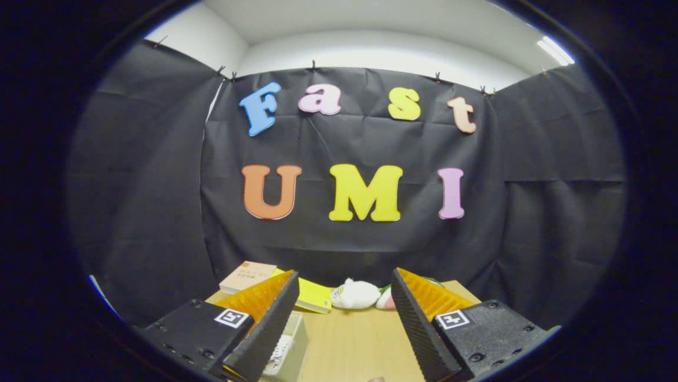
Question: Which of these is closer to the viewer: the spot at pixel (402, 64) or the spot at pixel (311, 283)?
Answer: spot at pixel (311, 283)

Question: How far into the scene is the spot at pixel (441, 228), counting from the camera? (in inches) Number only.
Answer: 33.2

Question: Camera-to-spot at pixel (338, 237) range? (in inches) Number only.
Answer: 33.9

